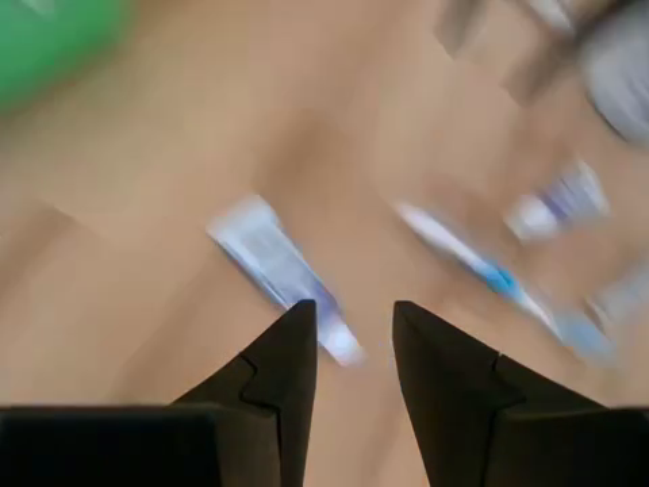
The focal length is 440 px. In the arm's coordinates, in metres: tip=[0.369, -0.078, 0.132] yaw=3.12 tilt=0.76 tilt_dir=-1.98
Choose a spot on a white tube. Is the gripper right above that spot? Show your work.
White tube: at (280, 271)
Spot straight below the gripper: (251, 365)
Gap right in the image ≈ 0.010 m
Gap up in the image ≈ 0.049 m
Image right, in the arm's axes = (cos(yaw), sin(yaw)) = (cos(3.12), sin(3.12)) = (-1.000, 0.022)
Image up, in the arm's axes = (-sin(yaw), cos(yaw)) = (-0.022, -1.000)
Move = gap right × image right + gap up × image up = 0.010 × (-1.000, 0.022) + 0.049 × (-0.022, -1.000) = (-0.011, -0.049) m
Target = tip + move = (0.369, -0.078) + (-0.011, -0.049) = (0.358, -0.127) m
Length of the move = √((-0.011)² + (-0.049)²) = 0.050 m
Lined up (within 0.02 m)? 0.050 ≥ 0.02, so no
